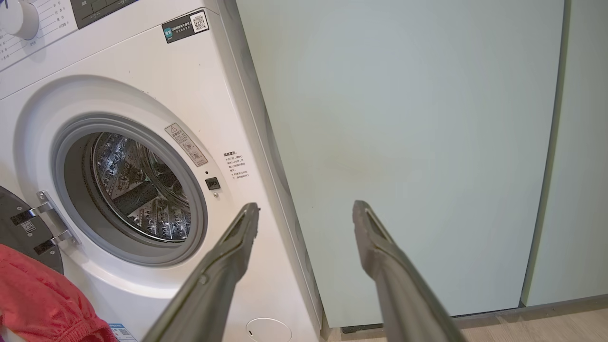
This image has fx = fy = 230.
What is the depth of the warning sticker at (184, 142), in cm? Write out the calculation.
Physical size ≈ 8.3 cm
Endpoints: (170, 126), (204, 164)
Size in pixels = √((204 − 170)² + (164 − 126)²) = 51 px
Depth = focal length × physical size ÷ size in pixels = 230 × 8.3 ÷ 51 = 37.4 cm
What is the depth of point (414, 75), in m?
0.32
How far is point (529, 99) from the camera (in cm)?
32.3
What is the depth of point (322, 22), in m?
0.30
